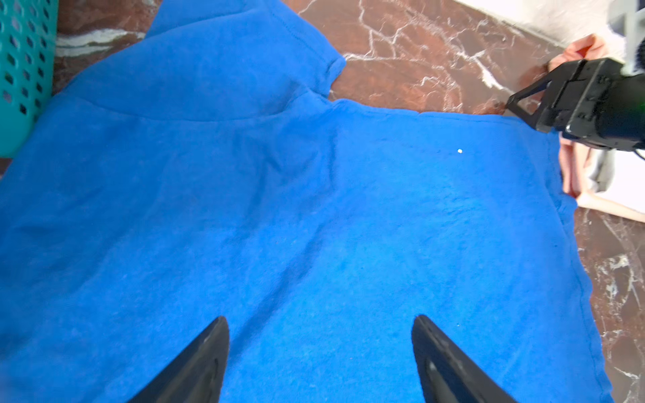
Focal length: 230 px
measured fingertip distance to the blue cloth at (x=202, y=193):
5.7in
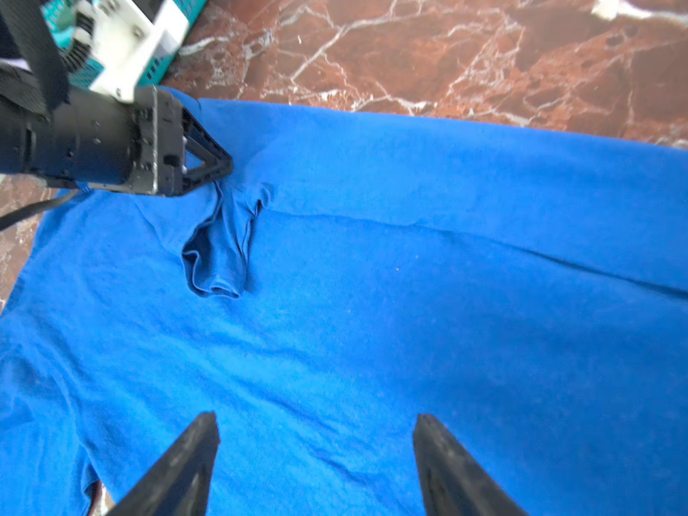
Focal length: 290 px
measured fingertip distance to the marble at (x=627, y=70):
12.5in
